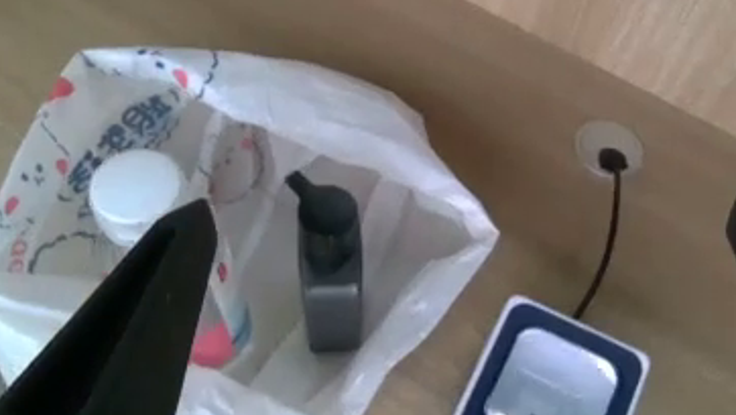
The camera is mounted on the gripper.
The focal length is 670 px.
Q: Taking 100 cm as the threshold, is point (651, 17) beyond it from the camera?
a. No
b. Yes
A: a. No
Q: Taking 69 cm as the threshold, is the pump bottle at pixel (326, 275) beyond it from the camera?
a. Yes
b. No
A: b. No
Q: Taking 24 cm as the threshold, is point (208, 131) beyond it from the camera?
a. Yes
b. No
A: a. Yes
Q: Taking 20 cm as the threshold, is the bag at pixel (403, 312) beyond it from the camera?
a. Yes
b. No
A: a. Yes
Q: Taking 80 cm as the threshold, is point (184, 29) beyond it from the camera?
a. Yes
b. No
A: b. No
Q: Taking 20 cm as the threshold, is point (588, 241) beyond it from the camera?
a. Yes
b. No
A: a. Yes
